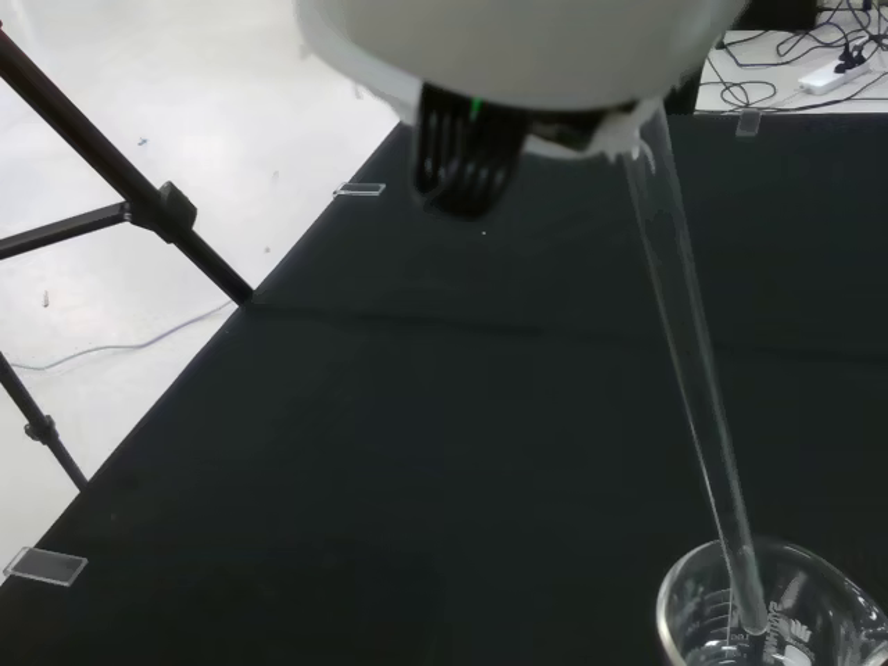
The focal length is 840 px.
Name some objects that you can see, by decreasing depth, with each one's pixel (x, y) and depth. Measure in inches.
1. white power strip: [823, 81]; 96.0 in
2. black tripod: [165, 211]; 24.4 in
3. clear glass beaker: [817, 616]; 11.9 in

